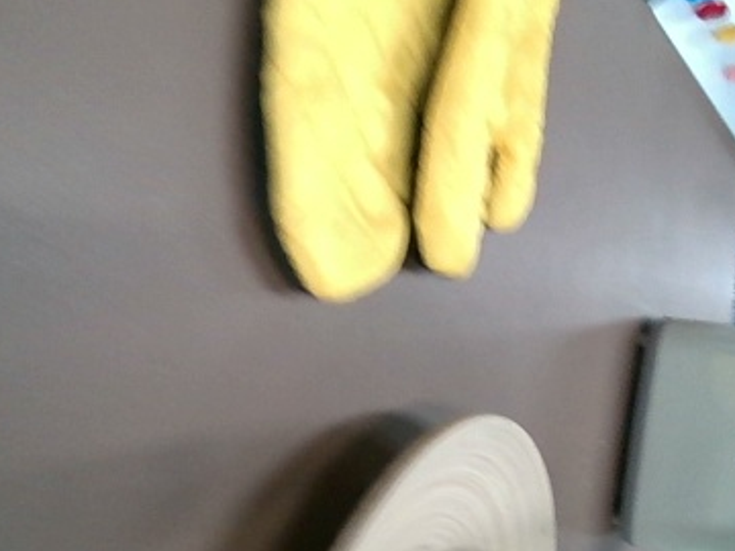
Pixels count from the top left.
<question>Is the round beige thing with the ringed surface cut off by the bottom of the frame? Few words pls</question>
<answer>Yes, partly cut off</answer>
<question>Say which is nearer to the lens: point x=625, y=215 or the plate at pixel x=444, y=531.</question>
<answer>The plate at pixel x=444, y=531</answer>
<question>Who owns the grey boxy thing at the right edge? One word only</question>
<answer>Unknown</answer>
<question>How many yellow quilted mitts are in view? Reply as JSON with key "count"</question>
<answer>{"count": 2}</answer>
